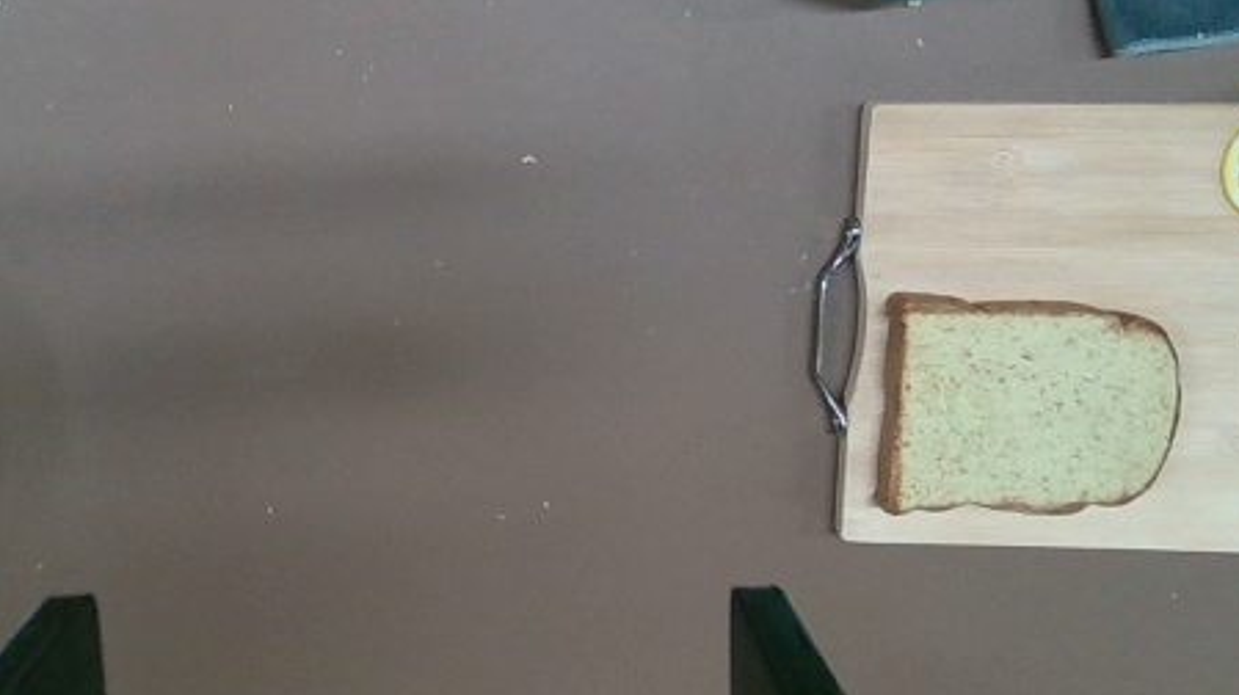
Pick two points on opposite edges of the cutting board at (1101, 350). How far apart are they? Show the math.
Actual size ≈ 23.7 cm
Edge pixels: (1097, 548), (1108, 107)
Apparent size = √((1108 − 1097)² + (548 − 107)²) = 441 px
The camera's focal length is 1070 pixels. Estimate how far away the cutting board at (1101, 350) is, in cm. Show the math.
Depth = focal length × actual size ÷ apparent size = 1070 × 23.7 ÷ 441 = 57.5 cm
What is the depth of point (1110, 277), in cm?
54.3
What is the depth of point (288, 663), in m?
0.620
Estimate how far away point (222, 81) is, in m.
0.558
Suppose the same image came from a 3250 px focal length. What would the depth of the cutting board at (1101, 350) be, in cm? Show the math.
Depth = focal length × actual size ÷ apparent size = 3250 × 23.7 ÷ 441 = 174.7 cm
